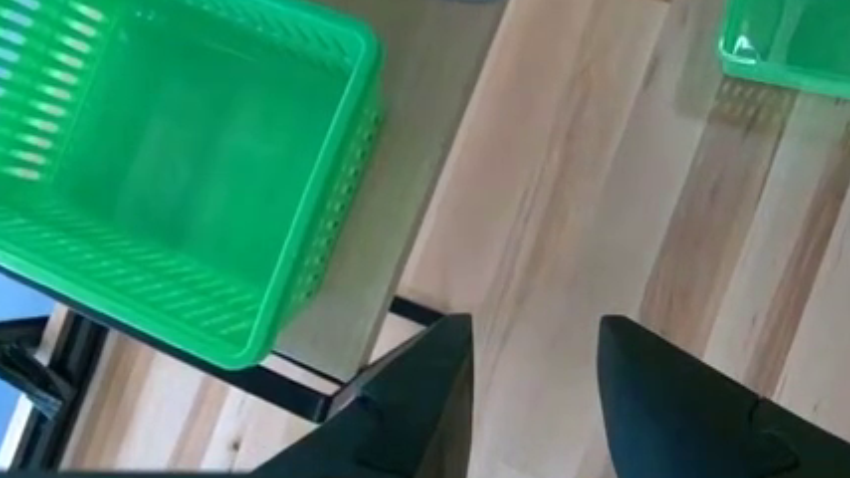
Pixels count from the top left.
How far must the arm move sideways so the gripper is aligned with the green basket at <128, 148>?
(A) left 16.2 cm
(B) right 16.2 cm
A
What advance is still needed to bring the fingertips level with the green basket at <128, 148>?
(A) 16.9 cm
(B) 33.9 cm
A
